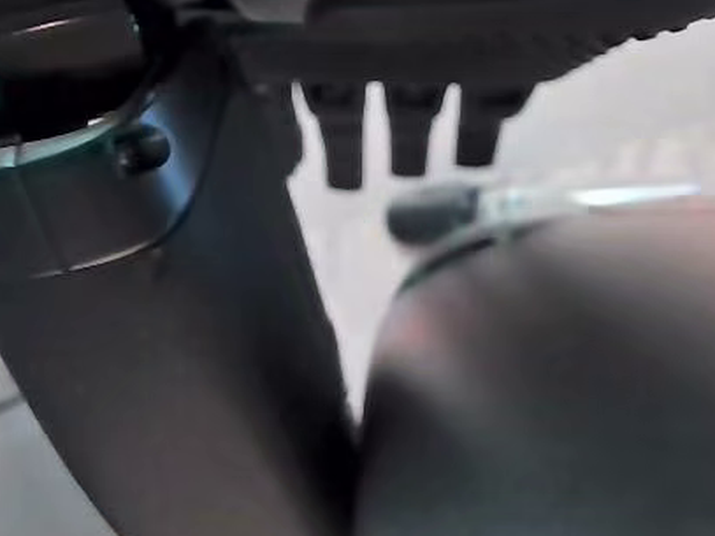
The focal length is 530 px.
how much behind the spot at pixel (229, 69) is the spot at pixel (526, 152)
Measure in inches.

20

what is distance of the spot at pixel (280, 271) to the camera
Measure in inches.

3

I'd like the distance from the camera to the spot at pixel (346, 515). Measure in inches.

3

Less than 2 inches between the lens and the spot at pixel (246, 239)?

no

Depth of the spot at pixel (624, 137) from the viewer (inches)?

22

